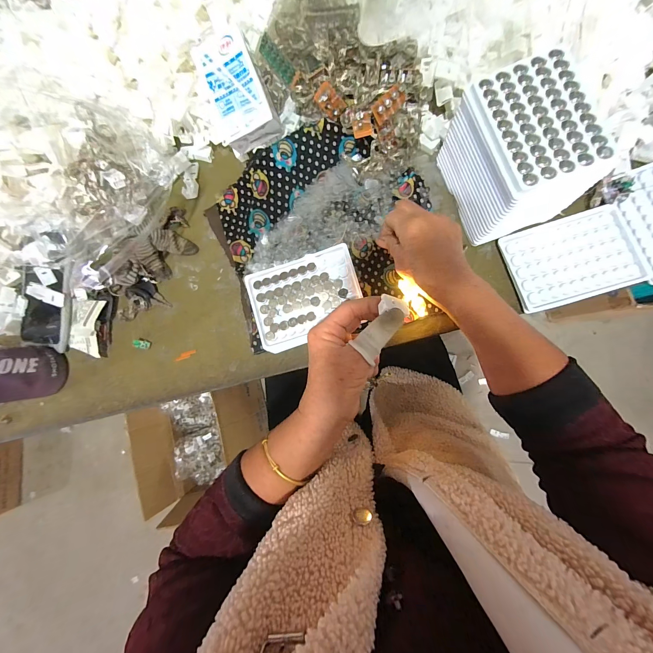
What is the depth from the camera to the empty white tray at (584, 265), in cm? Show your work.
Edges: (510, 278), (635, 239)
True span across the line of sight ≈ 14.9 cm
Apparent span = √((635 - 510)² + (278 - 239)²) = 131 px
Focal length ≈ 290 px
Distance = focal length × true span / apparent span = 290 × 14.9 / 131 = 33.0 cm
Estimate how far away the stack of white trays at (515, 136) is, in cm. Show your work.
Edges: (446, 185), (597, 116)
True span across the line of sight ≈ 17.6 cm
Apparent span = √((597 - 446)² + (185 - 116)²) = 166 px
Distance = focal length × true span / apparent span = 290 × 17.6 / 166 = 30.7 cm
